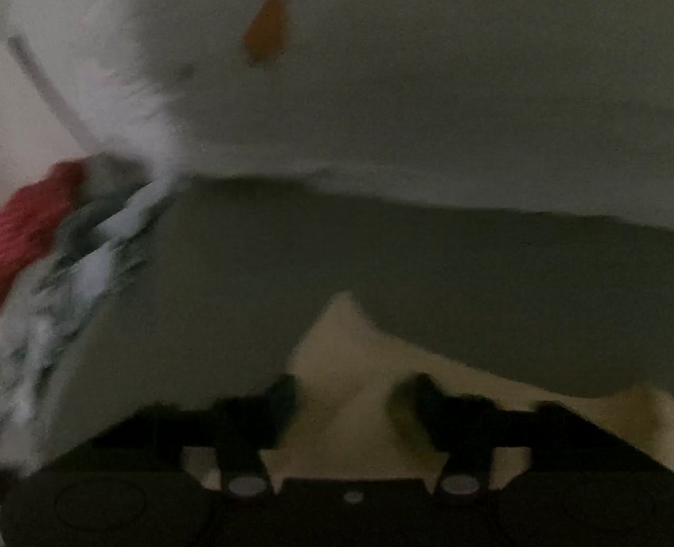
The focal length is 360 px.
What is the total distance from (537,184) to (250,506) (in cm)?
22.7

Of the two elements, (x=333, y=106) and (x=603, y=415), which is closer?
(x=603, y=415)

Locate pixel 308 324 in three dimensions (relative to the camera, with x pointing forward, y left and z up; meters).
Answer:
(0.271, 0.021, -0.038)

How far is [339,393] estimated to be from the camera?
0.674 ft

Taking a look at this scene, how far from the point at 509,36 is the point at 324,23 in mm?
107

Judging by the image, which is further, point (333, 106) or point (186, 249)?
point (186, 249)

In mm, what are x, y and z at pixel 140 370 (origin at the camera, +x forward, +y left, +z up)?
(333, 209, -100)

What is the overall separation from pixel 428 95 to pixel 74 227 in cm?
52.9

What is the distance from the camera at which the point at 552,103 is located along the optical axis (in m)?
0.142

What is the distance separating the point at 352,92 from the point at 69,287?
475 millimetres

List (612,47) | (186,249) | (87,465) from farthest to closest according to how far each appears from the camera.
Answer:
(186,249), (612,47), (87,465)

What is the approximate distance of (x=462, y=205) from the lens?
0.864 ft

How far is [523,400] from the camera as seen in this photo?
166 mm

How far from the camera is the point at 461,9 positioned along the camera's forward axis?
0.128 m

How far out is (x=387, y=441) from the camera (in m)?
0.178

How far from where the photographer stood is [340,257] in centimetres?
30.1

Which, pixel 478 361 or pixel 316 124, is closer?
pixel 478 361

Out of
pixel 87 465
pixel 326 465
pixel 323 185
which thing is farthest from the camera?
pixel 323 185

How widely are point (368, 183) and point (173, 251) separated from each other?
11.42 inches

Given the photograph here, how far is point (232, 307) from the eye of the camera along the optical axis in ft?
1.069

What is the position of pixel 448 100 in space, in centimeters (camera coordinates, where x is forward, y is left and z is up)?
(18.1, -6.2, 9.9)

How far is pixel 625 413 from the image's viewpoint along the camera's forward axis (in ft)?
0.429

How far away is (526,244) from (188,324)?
1.018 ft
